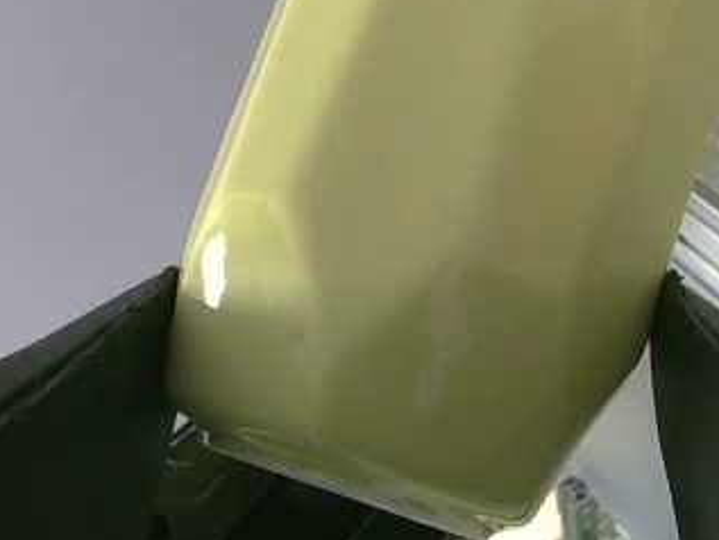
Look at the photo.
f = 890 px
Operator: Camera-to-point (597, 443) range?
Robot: 0.877 meters
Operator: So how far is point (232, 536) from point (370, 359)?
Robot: 0.073 meters
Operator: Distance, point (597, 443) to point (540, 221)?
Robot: 0.812 meters
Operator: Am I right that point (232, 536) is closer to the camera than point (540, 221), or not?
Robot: no
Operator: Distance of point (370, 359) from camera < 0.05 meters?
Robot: no
